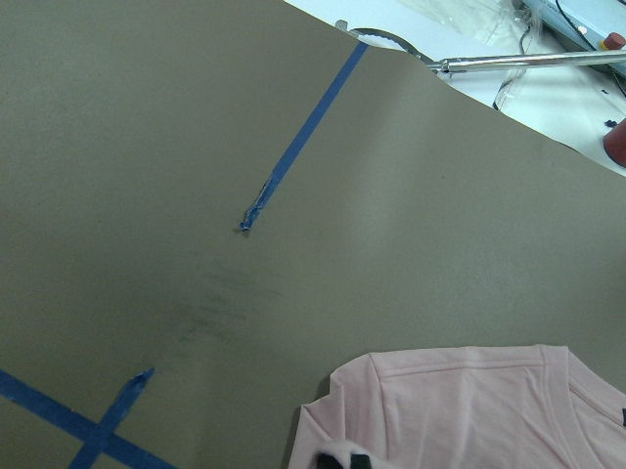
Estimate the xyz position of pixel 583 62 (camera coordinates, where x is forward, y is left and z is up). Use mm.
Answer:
(642, -383, 249)

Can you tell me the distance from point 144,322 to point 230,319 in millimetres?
51

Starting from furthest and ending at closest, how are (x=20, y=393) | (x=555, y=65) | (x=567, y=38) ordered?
(x=567, y=38), (x=555, y=65), (x=20, y=393)

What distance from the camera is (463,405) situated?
294 mm

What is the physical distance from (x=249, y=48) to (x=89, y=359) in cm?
29.3

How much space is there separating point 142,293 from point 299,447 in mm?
132

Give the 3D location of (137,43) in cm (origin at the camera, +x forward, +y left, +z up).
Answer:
(38.2, 14.8, 16.3)

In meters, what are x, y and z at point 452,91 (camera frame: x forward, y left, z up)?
(0.448, -0.137, 0.144)

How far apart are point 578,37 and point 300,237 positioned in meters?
0.642

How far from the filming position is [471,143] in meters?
0.417

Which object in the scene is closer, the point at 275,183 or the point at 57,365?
the point at 57,365

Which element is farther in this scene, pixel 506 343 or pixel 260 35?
pixel 260 35

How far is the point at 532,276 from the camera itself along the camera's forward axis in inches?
14.16

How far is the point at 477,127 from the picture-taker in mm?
430

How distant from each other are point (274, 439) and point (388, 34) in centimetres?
54.2

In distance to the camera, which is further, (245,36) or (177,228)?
(245,36)

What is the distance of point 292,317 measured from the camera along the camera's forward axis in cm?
29.7

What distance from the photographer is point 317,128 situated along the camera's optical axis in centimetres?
38.2

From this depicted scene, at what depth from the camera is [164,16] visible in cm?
40.5

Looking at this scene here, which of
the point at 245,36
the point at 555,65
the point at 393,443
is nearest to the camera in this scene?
the point at 393,443

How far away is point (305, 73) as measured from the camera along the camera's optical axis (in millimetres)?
411

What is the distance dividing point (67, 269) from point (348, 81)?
28.3 centimetres

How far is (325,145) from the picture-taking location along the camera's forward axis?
37.5 cm
